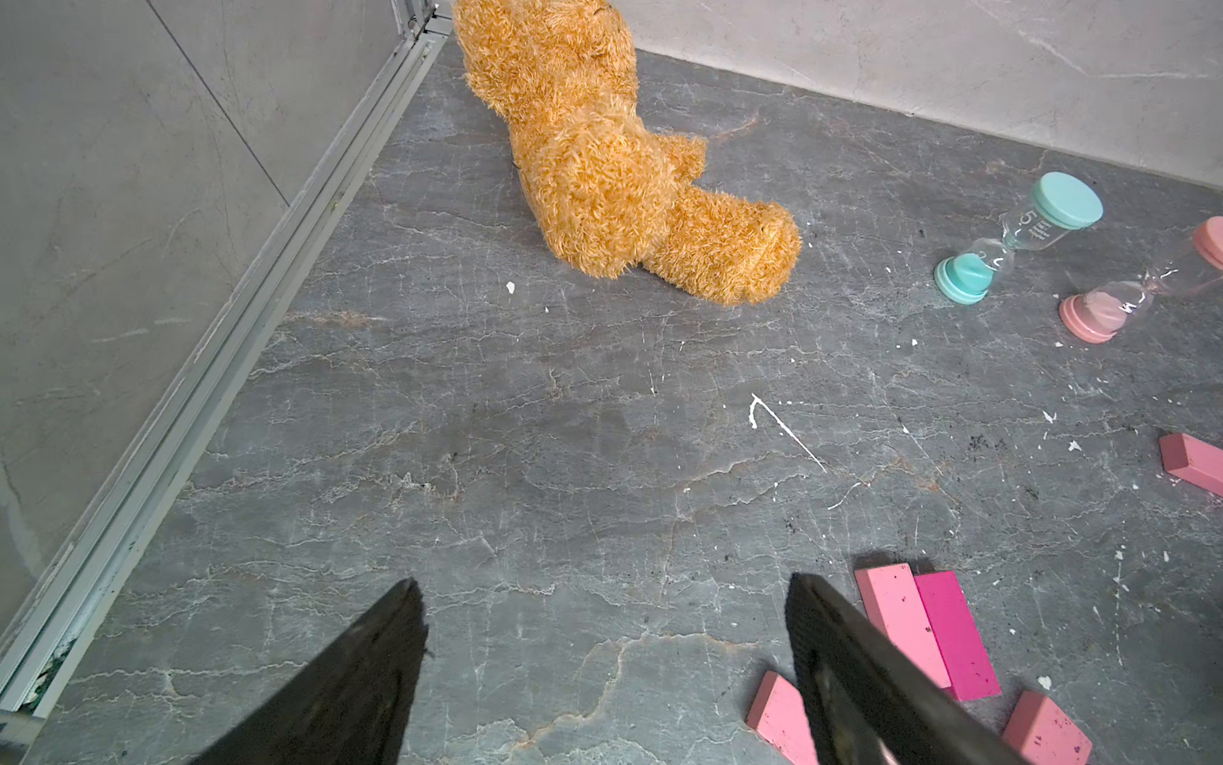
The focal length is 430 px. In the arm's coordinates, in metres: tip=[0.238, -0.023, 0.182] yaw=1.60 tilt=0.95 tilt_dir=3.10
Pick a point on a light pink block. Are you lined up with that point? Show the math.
Light pink block: at (1046, 737)
Where the gripper would land if lowered vertically: (581, 606)
Offset right in the image ≈ 0.253 m
Offset up in the image ≈ -0.058 m
Image right, in the arm's axes = (cos(yaw), sin(yaw)) = (cos(1.60), sin(1.60)) = (-0.029, 1.000)
Image up, in the arm's axes = (-sin(yaw), cos(yaw)) = (-1.000, -0.029)
Move = offset right × image right + offset up × image up = 0.253 × (-0.029, 1.000) + (-0.058) × (-1.000, -0.029) = (0.051, 0.255) m
New position = tip + move = (0.238, -0.023) + (0.051, 0.255) = (0.289, 0.232) m
Length of the move = √(0.051² + 0.255²) = 0.260 m
Lined up (within 0.02 m)? 0.260 ≥ 0.02, so no
